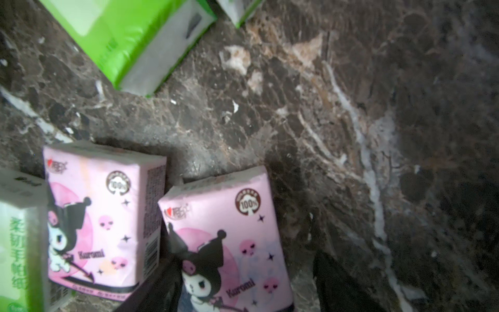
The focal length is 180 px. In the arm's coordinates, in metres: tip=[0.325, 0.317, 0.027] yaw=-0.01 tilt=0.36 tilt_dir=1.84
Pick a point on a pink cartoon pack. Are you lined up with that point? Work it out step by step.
Pink cartoon pack: at (224, 238)
Going straight down, the gripper lands at: (248, 260)
Gap right in the picture ≈ -0.010 m
Gap up in the picture ≈ 0.020 m
Picture right, in the arm's axes = (cos(yaw), sin(yaw)) = (cos(-0.01), sin(-0.01)) = (1.000, -0.010)
Picture up, in the arm's axes = (-sin(yaw), cos(yaw)) = (0.010, 1.000)
Move = gap right * picture right + gap up * picture up = -0.010 * (1.000, -0.010) + 0.020 * (0.010, 1.000) = (-0.010, 0.020) m
Target = tip + move = (0.325, 0.317) + (-0.010, 0.020) = (0.315, 0.337) m
Length of the move = sqrt((-0.010)^2 + 0.020^2) = 0.022 m
Lined up (within 0.02 m)? 0.022 >= 0.02, so no
